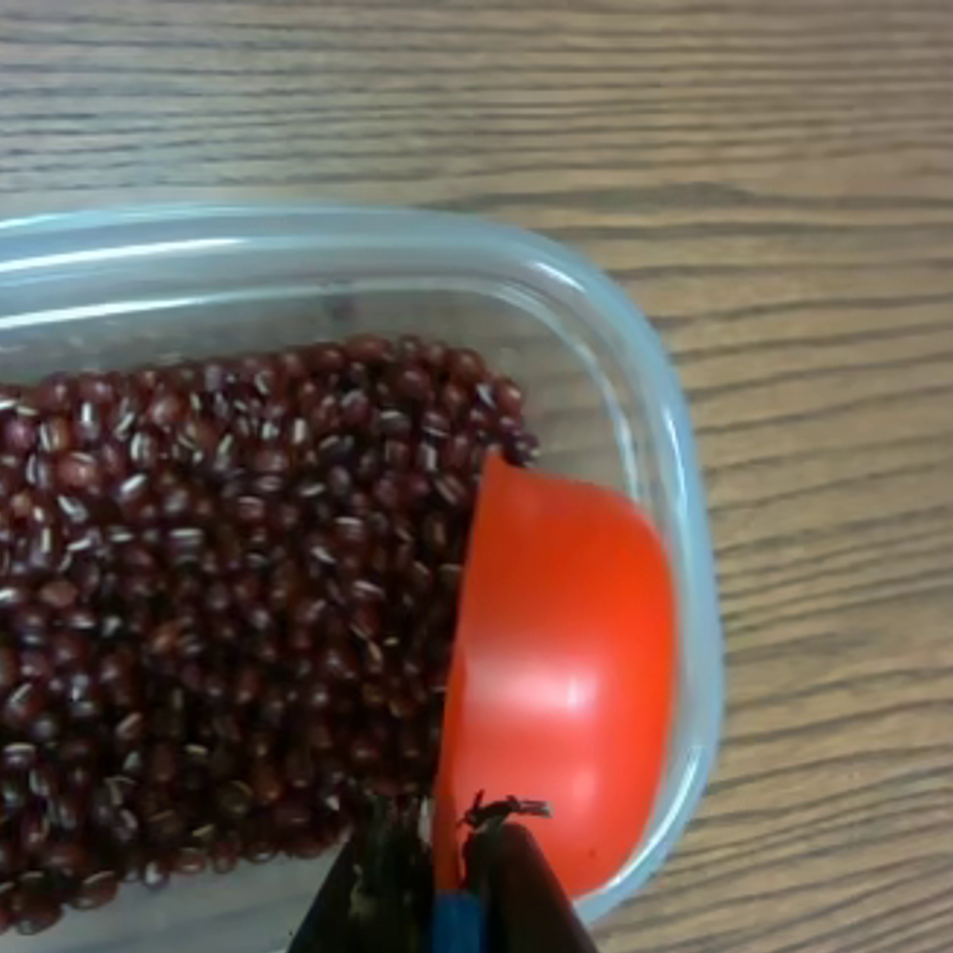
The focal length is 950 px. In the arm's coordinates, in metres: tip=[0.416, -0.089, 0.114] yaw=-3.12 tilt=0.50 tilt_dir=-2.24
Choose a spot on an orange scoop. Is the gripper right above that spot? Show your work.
Orange scoop: pixel (568, 659)
Spot straight below the gripper: (319, 685)
Offset right in the image ≈ 0.017 m
Offset up in the image ≈ 0.018 m
Image right, in the arm's axes = (cos(yaw), sin(yaw)) = (cos(-3.12), sin(-3.12)) = (-1.000, -0.022)
Image up, in the arm's axes = (-sin(yaw), cos(yaw)) = (0.022, -1.000)
Move = offset right * image right + offset up * image up = 0.017 * (-1.000, -0.022) + 0.018 * (0.022, -1.000) = (-0.017, -0.018) m
New position = tip + move = (0.416, -0.089) + (-0.017, -0.018) = (0.399, -0.107) m
Distance to move = sqrt((-0.017)^2 + (-0.018)^2) = 0.025 m
Lined up (within 0.02 m)? 0.025 >= 0.02, so no
